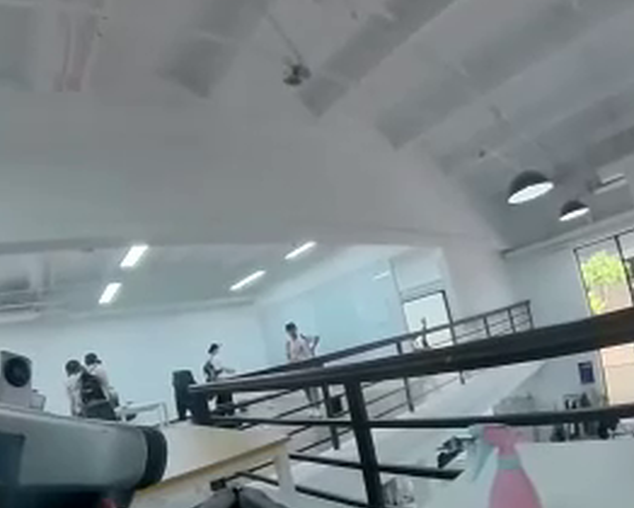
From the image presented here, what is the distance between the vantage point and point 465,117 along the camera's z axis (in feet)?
17.792

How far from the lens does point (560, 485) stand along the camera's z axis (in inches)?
23.73

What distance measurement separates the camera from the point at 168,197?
9.675 feet

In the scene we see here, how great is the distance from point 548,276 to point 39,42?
8.870 meters

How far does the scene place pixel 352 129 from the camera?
16.437 feet

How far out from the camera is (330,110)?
14.982 feet

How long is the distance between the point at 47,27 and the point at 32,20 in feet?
0.387

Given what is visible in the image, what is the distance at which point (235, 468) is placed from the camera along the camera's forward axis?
128.9 centimetres

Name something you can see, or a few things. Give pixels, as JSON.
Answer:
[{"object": "bottle", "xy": [516, 494]}]

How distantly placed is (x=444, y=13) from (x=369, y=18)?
804 millimetres

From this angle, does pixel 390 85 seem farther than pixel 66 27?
Yes

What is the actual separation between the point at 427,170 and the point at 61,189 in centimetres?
530.7

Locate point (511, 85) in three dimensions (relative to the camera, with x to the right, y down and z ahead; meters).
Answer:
(2.704, -2.336, 4.819)

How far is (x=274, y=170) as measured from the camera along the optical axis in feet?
12.717

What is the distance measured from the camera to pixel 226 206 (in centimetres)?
333.2

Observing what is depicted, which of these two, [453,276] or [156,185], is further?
[453,276]

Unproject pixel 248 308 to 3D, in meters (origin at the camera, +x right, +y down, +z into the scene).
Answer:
(-1.617, 1.278, 8.484)

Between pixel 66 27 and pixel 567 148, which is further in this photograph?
pixel 567 148
